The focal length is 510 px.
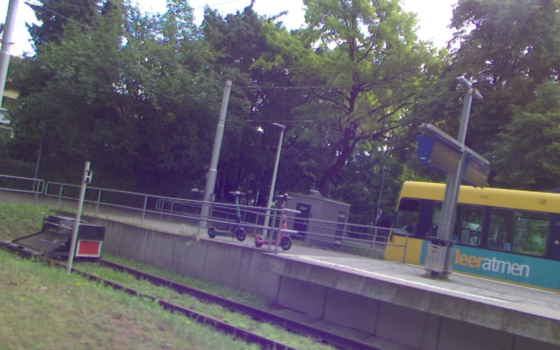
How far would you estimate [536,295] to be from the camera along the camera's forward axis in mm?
11000

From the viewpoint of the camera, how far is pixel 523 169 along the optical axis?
19.4 metres

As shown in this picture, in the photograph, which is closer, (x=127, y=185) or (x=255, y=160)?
(x=127, y=185)

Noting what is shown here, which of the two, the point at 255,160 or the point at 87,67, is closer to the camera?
the point at 87,67

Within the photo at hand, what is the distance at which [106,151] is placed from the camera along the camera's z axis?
82.5ft

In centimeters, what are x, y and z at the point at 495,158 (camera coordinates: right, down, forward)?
(856, -63, 1999)

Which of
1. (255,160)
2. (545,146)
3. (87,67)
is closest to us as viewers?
(545,146)

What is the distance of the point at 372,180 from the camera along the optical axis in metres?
59.5

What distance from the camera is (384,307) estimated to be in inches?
362

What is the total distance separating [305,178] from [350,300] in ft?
81.9

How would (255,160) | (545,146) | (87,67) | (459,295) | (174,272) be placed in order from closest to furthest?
(459,295) → (174,272) → (545,146) → (87,67) → (255,160)

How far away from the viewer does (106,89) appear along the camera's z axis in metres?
23.3

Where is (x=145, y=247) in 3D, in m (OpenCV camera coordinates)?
(-3.71, 1.92, 13.93)

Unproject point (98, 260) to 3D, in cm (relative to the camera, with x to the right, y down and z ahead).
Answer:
(-452, 206, 1258)

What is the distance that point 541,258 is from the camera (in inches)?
516

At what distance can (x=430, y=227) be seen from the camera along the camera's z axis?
1513 centimetres

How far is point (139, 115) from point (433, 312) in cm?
2131

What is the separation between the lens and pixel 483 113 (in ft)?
72.8

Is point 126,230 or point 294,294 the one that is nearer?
point 294,294

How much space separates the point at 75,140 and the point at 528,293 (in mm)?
20123

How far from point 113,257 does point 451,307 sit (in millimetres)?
9712

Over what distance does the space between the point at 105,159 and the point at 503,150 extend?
18.4 m

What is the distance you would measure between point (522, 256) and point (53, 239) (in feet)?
39.7
